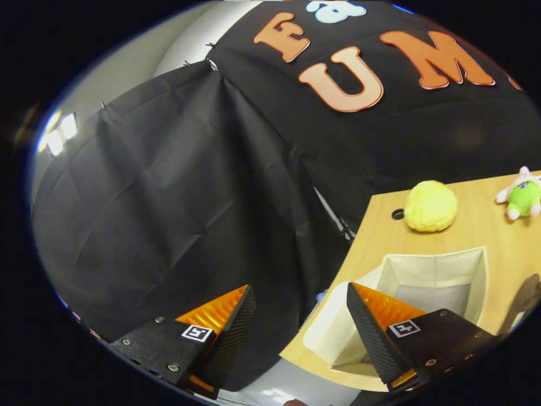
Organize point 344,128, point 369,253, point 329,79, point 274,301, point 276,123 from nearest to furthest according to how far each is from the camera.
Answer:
1. point 369,253
2. point 329,79
3. point 344,128
4. point 274,301
5. point 276,123

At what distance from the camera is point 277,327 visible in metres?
0.76

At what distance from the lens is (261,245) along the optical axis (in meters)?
0.81

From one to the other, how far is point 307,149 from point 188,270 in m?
0.86

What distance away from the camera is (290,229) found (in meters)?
0.90

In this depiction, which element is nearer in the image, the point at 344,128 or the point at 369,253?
the point at 369,253

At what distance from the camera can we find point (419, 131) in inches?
18.20

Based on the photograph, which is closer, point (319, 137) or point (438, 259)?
point (438, 259)

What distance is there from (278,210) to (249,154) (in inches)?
13.05

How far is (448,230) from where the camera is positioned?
32.2 cm

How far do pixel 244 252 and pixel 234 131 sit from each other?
0.64 metres

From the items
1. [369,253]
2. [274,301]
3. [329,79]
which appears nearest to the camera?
[369,253]

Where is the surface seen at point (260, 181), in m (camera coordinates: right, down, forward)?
(-0.048, -0.116, 0.857)

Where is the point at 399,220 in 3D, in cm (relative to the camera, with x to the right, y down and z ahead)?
(41.9, 6.2, 49.6)

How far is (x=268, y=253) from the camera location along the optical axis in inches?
32.22

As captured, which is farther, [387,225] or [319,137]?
[319,137]

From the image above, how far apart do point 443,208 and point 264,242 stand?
0.71 meters

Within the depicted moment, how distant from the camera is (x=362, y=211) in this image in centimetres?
96.0

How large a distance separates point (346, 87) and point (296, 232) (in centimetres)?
79.6

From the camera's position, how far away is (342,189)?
941 mm

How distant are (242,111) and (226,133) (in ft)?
0.56

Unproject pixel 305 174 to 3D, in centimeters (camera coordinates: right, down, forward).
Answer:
(18.2, -17.3, 95.1)

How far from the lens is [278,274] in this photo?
823mm
